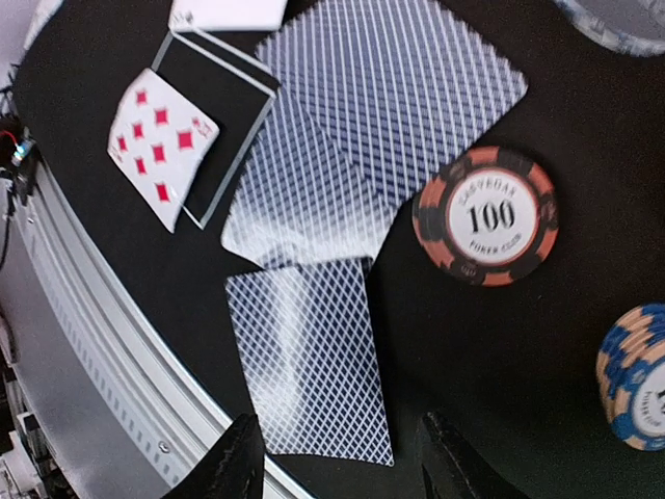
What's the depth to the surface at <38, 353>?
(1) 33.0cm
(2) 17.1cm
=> (1) 33.0cm
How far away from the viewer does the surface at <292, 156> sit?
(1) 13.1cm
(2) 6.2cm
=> (1) 13.1cm
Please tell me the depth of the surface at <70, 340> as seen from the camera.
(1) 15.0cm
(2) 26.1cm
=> (2) 26.1cm
